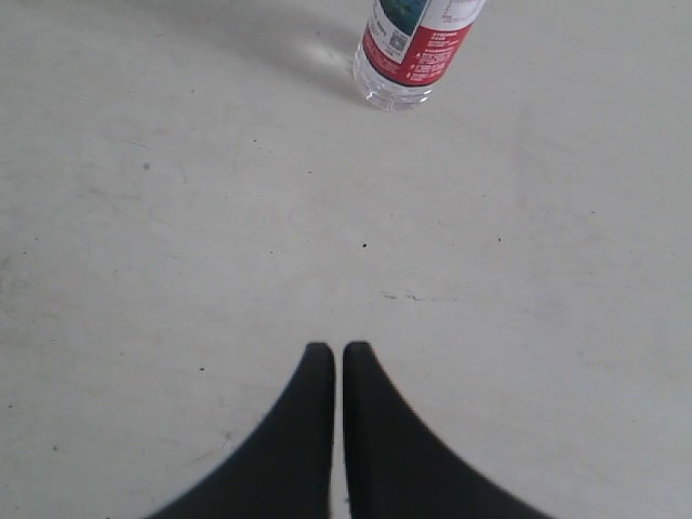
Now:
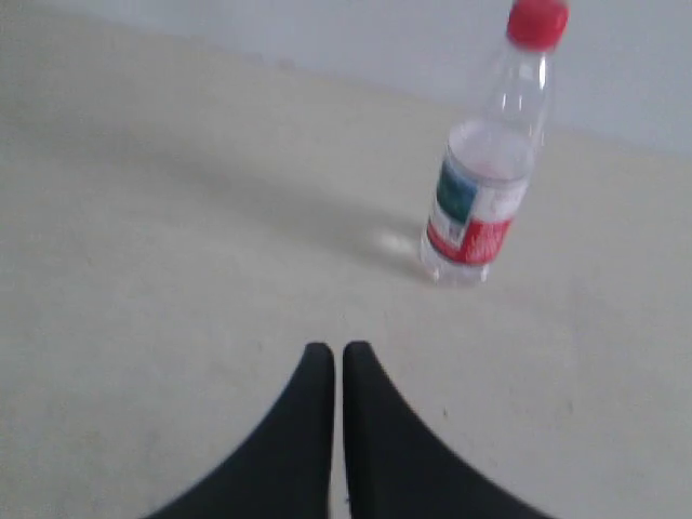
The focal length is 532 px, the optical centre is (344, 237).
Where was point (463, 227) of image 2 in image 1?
[408, 38]
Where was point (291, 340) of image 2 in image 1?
[193, 168]
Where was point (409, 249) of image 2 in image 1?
[339, 62]
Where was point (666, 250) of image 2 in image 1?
[624, 81]
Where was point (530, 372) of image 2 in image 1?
[463, 212]
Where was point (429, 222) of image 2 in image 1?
[368, 30]
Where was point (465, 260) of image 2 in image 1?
[407, 80]
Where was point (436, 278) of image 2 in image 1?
[369, 99]
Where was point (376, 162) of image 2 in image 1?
out of view
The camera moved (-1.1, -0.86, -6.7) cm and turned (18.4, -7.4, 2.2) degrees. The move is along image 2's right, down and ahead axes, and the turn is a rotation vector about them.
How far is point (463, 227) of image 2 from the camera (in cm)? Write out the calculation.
Match in image 1: (408, 38)
Lens distortion: small
Corrected for the turn = (408, 38) rotated by (-18.4, 7.4, -2.2) degrees = (469, 212)
Shift in y = 212 - 227 = -15 px
Pixels from centre = 212 - 237 = -25 px
Depth = (focal length * move down - pixels from centre * move ahead) / shift = (532 * (-0.86) - (-25) * (-6.7)) / (-15) = (-457.52 - 167.5) / (-15) = -625.02 / (-15) = 41.7 cm
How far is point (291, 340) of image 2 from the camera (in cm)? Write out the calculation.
Match in image 1: (193, 168)
Lens distortion: small
Corrected for the turn = (193, 168) rotated by (-18.4, 7.4, -2.2) degrees = (265, 345)
Shift in x = 265 - 291 = -26 px
Pixels from centre = 265 - 344 = -79 px
Depth = (focal length * move right - pixels from centre * move ahead) / shift = (532 * (-1.1) - (-79) * (-6.7)) / (-26) = (-585.2 - 529.3) / (-26) = -1114.5 / (-26) = 42.9 cm
